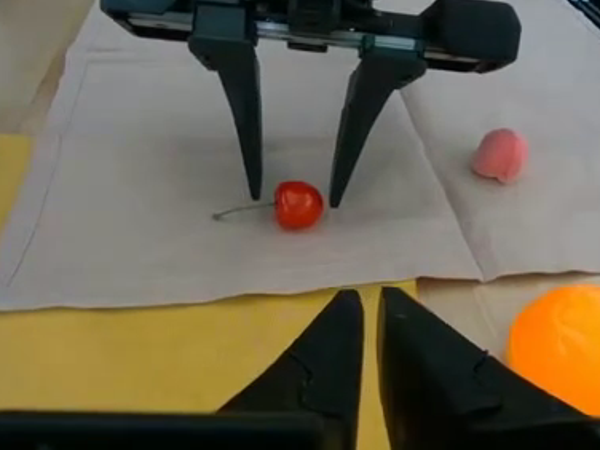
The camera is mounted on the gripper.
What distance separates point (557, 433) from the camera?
38 mm

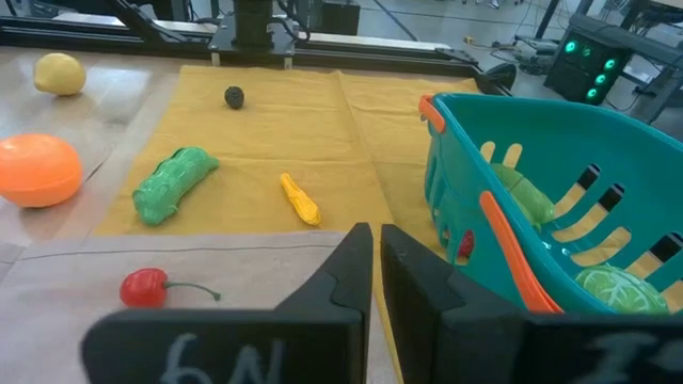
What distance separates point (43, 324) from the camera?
192 mm

